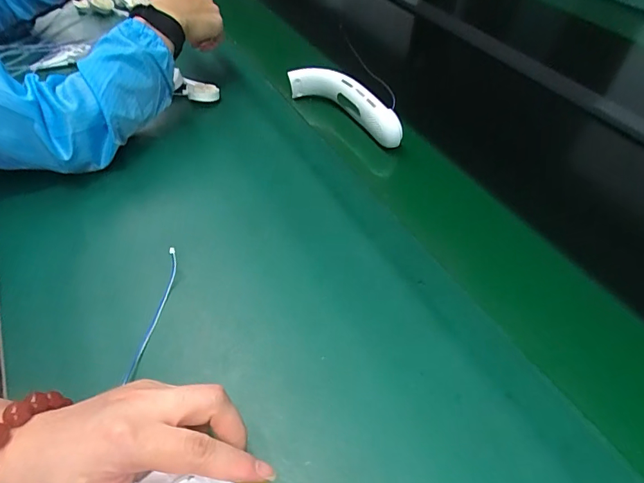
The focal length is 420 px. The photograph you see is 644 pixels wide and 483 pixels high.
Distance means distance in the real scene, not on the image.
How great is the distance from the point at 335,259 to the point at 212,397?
0.681 feet

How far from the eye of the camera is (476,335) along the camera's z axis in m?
0.368

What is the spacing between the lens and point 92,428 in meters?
0.224

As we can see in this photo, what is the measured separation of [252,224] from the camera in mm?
477

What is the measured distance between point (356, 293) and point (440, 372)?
0.337 ft

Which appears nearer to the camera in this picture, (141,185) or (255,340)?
(255,340)

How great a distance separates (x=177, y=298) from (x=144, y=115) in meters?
0.255

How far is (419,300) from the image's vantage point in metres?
0.393

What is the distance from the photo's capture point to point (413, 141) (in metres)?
0.540

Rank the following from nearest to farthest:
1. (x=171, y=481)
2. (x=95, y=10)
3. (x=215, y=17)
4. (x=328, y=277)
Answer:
(x=171, y=481) < (x=328, y=277) < (x=215, y=17) < (x=95, y=10)

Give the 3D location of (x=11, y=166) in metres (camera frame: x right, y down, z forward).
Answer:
(-0.363, -0.088, 0.489)

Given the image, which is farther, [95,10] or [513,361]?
[95,10]

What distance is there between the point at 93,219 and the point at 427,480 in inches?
16.46

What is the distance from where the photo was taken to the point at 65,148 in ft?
1.500

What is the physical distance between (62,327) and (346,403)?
25.7 centimetres

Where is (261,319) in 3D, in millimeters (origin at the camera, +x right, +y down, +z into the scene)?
(-56, 72, 387)

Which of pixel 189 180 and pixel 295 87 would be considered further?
pixel 295 87

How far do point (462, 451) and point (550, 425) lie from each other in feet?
0.233

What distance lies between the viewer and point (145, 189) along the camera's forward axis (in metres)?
0.503

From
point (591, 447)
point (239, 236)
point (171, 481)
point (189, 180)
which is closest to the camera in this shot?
point (171, 481)

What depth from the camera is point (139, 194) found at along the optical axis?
19.59 inches

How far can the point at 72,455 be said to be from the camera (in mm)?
216

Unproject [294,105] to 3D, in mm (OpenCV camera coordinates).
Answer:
(-43, -210, 641)
